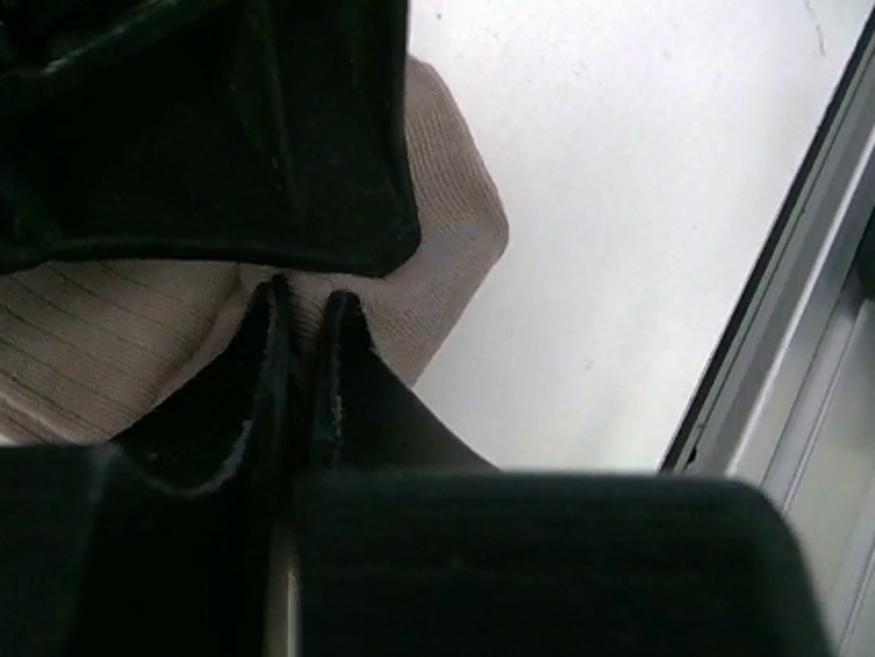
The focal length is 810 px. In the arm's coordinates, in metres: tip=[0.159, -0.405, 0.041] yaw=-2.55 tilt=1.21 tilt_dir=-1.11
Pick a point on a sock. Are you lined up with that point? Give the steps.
Sock: at (85, 351)
Where the gripper would land if lowered straight down: (278, 331)
Error right in the picture ≈ -0.039 m
Error up in the picture ≈ -0.008 m
Picture right, in the arm's axes = (cos(yaw), sin(yaw)) = (cos(-2.55), sin(-2.55)) = (-0.830, -0.558)
Picture up, in the arm's axes = (-sin(yaw), cos(yaw)) = (0.558, -0.830)
Move = error right × picture right + error up × picture up = -0.039 × (-0.830, -0.558) + (-0.008) × (0.558, -0.830) = (0.028, 0.028) m
New position = tip + move = (0.159, -0.405) + (0.028, 0.028) = (0.187, -0.377) m
Length of the move = √(0.028² + 0.028²) = 0.040 m
Lined up (within 0.02 m)? 0.040 ≥ 0.02, so no
